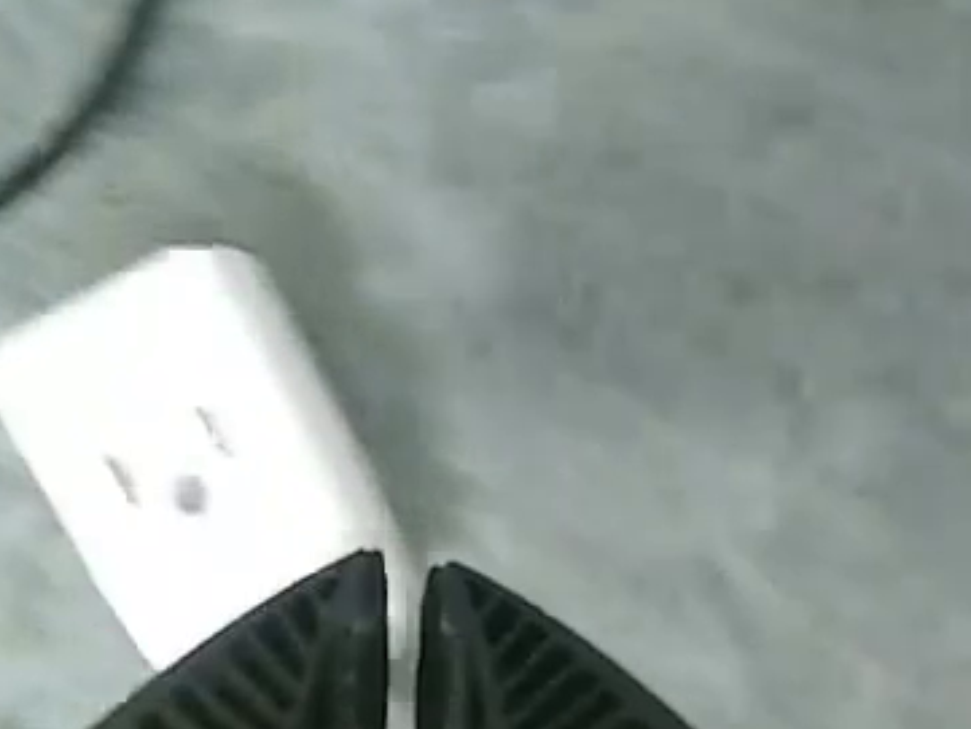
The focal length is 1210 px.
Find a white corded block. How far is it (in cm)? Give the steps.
Position in the image: (176, 420)
Endpoints: (84, 558), (343, 420)
Size in pixels = sqrt((343 - 84)^2 + (558 - 420)^2) = 293 px
True size ≈ 3.3 cm
Depth = focal length * true size / size in pixels = 1210 * 3.3 / 293 = 13.6 cm
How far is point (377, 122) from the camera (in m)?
0.15
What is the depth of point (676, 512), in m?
0.15
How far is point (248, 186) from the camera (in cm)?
15.3
